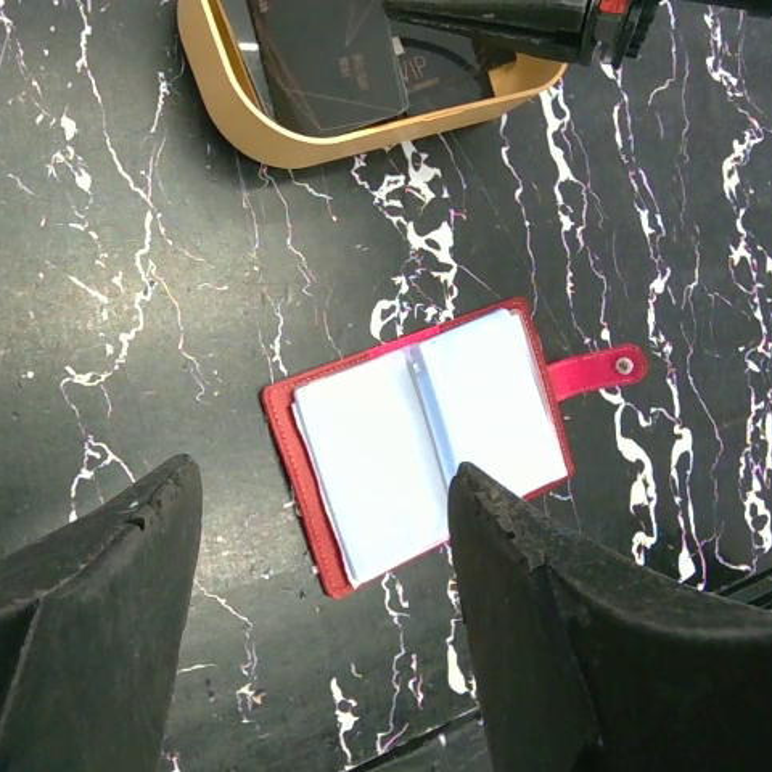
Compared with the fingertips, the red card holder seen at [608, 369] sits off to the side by 16 cm to the right.
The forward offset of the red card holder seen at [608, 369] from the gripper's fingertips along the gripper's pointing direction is 19 cm.
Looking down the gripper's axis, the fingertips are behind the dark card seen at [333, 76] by 20 cm.
